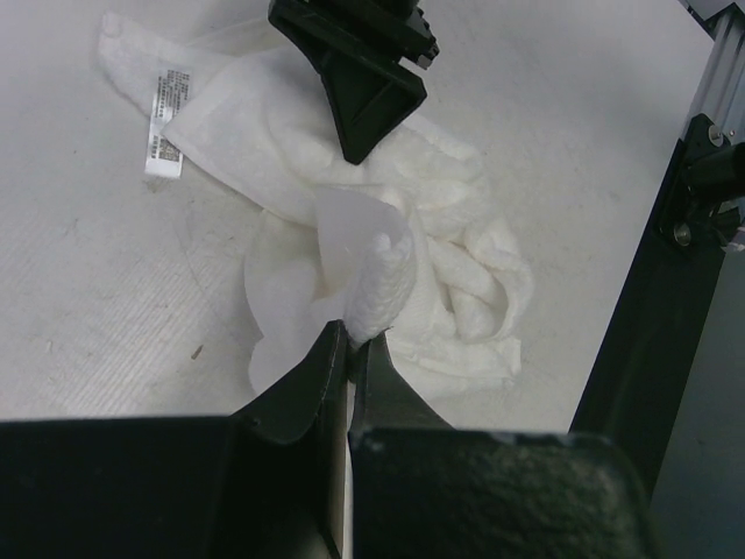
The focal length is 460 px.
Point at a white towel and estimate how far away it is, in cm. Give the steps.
Location: (431, 268)
Edges: (250, 24), (426, 397)
Size in pixels = sqrt((426 - 250)^2 + (397 - 24)^2) = 412 px
True size: about 34.5 cm
Distance = focal length * true size / size in pixels = 460 * 34.5 / 412 = 38.5 cm
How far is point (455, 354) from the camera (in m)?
0.38
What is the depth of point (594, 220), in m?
0.51
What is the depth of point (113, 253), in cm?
32.5
